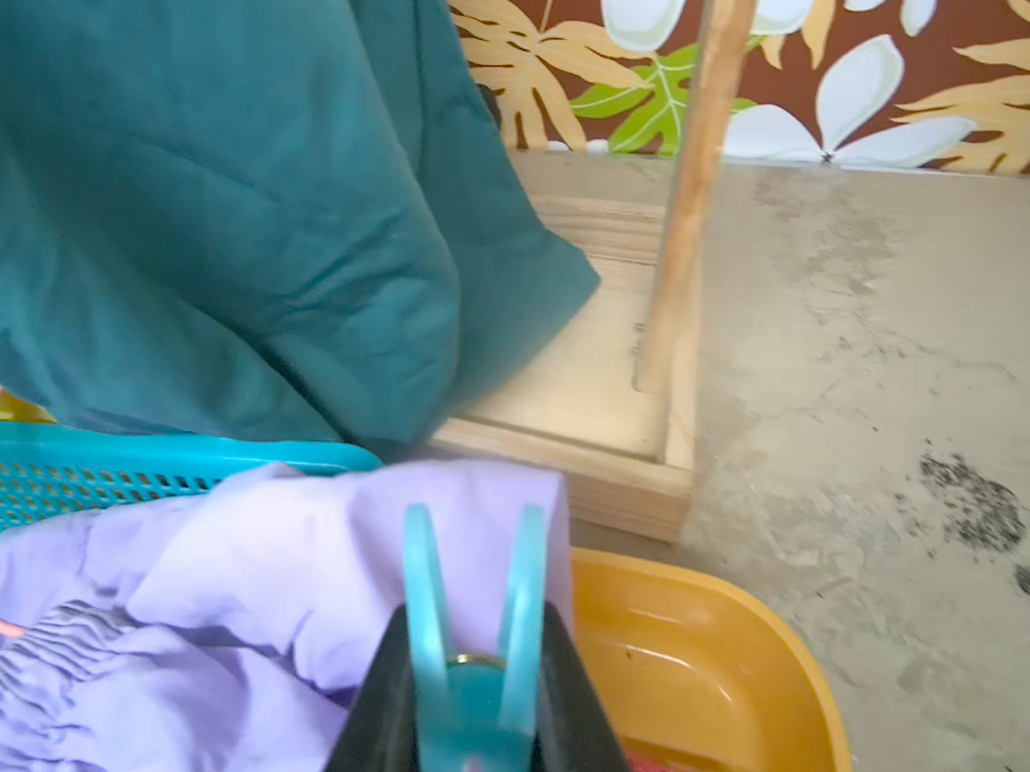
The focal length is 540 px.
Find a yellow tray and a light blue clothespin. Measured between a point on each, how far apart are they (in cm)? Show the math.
Yellow tray: at (705, 673), depth ~ 26.3 cm
Light blue clothespin: at (475, 733), depth ~ 7.4 cm
Gap across the image ~ 15.6 cm
Depth gap = 26.3 - 7.4 = 18.9 cm
Total distance = sqrt(gap across the image**2 + depth gap**2) = sqrt(15.6**2 + 18.9**2) = 24.5 cm
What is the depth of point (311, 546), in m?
0.148
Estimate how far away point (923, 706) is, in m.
0.252
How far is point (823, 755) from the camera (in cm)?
19.9
